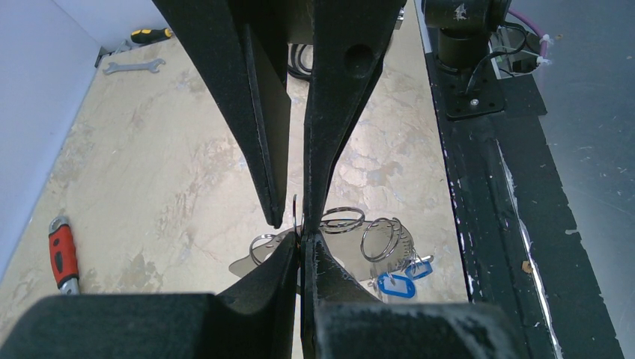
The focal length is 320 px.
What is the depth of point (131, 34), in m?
0.761
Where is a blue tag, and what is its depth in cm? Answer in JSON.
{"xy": [400, 288], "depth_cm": 34.5}
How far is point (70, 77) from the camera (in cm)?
70.7
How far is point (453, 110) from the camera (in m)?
0.417
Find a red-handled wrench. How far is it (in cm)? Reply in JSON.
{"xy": [60, 235], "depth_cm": 51.0}
